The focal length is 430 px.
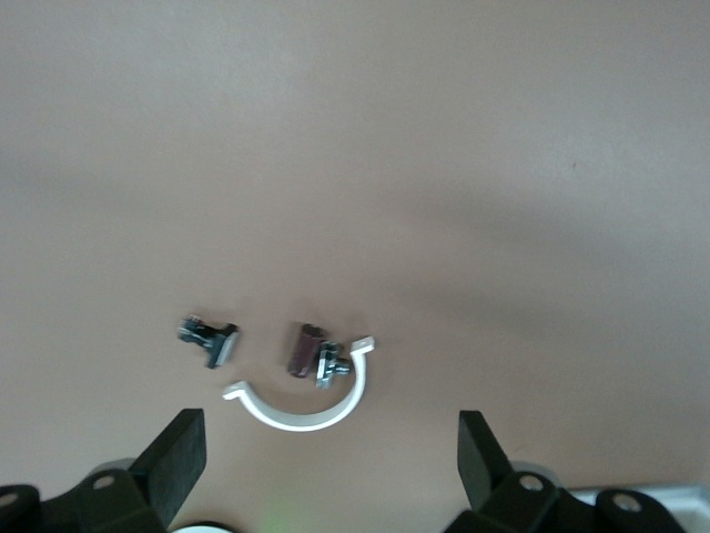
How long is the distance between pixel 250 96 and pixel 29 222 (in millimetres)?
295

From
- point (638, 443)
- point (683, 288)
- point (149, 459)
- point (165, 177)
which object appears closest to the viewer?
point (149, 459)

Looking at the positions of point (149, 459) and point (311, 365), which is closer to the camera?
point (149, 459)

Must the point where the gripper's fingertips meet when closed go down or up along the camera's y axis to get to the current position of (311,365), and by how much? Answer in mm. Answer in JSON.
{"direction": "down", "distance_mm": 53}

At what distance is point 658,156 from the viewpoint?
469 millimetres

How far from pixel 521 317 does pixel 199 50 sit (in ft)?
1.54

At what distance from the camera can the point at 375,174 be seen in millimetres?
474

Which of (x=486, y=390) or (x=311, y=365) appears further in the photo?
(x=486, y=390)

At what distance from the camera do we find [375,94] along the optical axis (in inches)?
17.63

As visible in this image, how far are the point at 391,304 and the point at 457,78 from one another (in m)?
0.26

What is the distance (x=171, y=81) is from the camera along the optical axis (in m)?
0.44

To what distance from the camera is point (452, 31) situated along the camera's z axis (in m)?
0.43

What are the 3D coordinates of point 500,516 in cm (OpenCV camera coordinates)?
(3.0, 5.2, 9.1)

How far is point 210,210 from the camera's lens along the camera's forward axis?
48.5 centimetres

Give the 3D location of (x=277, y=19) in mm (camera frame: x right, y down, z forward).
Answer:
(-80, -250, 425)

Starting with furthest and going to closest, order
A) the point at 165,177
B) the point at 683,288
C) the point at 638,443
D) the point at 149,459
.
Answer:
the point at 638,443 > the point at 683,288 > the point at 165,177 > the point at 149,459

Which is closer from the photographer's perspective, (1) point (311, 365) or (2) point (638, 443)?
(1) point (311, 365)

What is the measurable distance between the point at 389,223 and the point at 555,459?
1.355 ft

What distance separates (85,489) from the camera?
4.11 inches

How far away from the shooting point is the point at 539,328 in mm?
535

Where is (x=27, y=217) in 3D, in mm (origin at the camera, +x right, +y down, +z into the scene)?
(-377, -62, 485)

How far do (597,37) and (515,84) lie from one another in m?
0.09

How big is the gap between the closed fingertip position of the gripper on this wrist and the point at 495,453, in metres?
0.07

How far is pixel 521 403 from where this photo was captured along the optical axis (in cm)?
57.0

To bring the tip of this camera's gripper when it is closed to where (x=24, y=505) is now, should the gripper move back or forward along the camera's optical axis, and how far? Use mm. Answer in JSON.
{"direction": "back", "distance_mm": 69}

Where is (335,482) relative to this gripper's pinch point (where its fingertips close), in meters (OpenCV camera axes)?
(-0.022, 0.238, 0.444)

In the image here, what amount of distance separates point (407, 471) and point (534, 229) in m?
0.37
